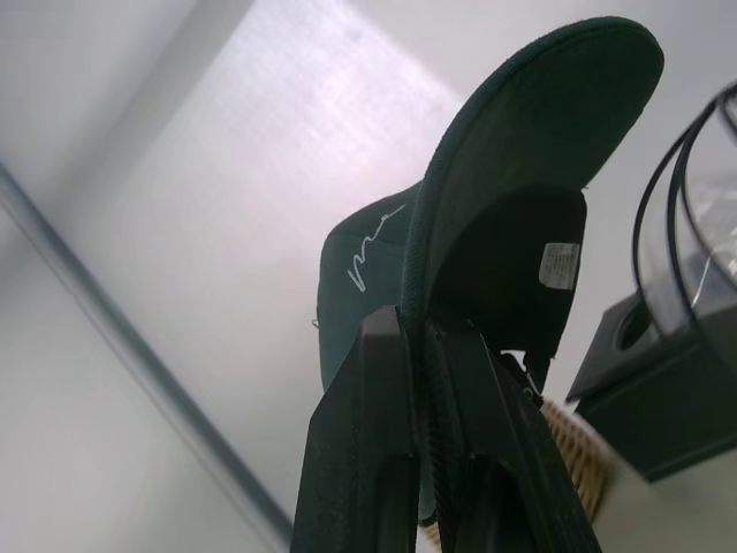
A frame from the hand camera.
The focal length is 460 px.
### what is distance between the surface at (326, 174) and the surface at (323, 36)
Close to 8.1 inches.

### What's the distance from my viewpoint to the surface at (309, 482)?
Depth: 2.4 inches.

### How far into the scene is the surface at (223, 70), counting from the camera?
About 29.3 inches from the camera.

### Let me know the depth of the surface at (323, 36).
The depth is 26.9 inches.

